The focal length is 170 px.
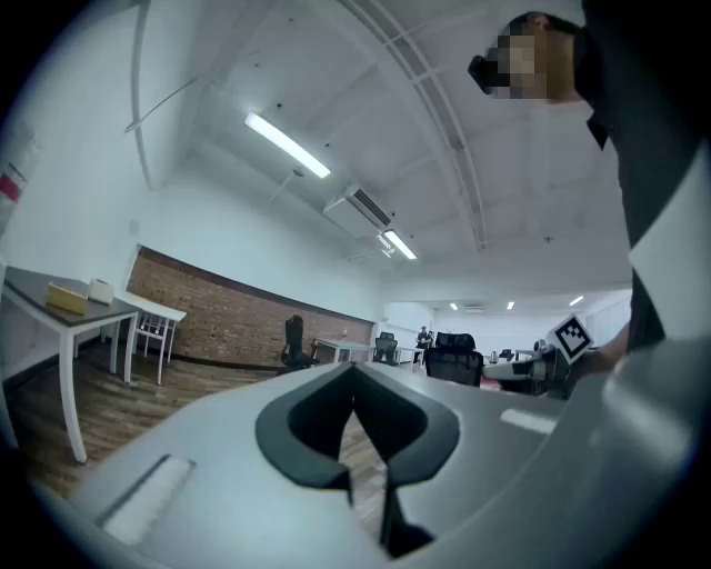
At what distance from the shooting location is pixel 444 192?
2.355 metres

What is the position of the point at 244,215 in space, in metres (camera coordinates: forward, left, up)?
(2.372, 1.746, 1.154)

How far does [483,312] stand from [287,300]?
17.066 ft

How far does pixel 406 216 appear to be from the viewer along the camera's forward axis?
10.074ft

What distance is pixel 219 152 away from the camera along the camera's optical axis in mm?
1726

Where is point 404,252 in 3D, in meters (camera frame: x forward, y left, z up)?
(3.335, -1.107, 0.668)

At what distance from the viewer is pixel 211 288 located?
6.869 ft

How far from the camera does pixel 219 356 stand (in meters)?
2.079

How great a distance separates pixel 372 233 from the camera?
282.7 cm

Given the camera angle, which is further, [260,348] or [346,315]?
[346,315]

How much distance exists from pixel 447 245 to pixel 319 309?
3.343 metres

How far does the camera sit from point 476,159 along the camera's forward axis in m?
1.620

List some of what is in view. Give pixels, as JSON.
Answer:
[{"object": "tan box", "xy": [67, 297]}]

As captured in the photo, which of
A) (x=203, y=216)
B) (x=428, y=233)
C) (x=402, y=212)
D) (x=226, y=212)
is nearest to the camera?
(x=203, y=216)

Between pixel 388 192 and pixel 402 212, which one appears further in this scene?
pixel 402 212

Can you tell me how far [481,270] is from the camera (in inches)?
125.91

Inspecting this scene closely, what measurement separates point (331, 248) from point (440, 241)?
255.1 cm

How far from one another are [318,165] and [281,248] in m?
1.608
